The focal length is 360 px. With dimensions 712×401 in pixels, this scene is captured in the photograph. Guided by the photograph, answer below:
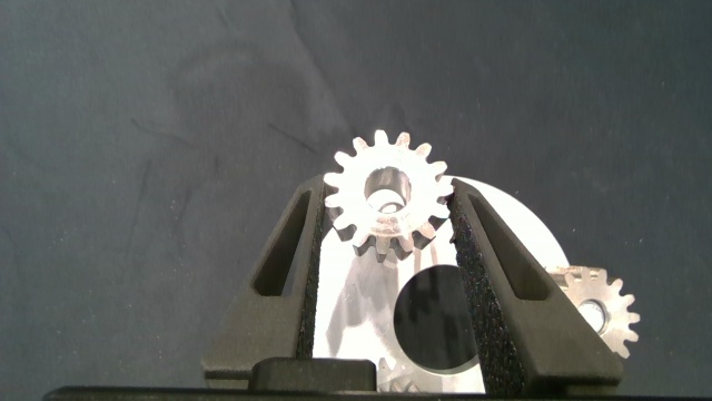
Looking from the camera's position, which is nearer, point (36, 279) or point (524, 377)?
point (524, 377)

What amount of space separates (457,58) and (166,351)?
0.213 m

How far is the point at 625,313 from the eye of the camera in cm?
15.2

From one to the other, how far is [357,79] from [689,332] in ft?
0.735

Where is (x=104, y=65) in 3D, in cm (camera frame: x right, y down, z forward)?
(-13.0, -7.0, 18.5)

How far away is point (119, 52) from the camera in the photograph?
187mm

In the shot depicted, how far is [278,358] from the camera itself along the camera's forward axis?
62mm

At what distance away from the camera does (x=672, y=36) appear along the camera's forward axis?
0.222m

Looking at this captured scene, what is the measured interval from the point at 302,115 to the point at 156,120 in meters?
0.074

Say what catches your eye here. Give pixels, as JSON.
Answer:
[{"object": "white carrier disc", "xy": [514, 226]}]

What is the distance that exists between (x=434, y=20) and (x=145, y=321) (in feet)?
0.716

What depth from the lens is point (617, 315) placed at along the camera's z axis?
15.2 cm

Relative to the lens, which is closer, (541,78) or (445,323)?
(445,323)

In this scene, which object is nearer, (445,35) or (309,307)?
(309,307)

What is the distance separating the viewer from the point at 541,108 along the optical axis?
0.670 ft

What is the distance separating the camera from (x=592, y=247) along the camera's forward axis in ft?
0.638

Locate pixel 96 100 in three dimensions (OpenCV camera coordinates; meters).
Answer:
(-0.132, -0.050, 0.181)

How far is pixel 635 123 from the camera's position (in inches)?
8.24
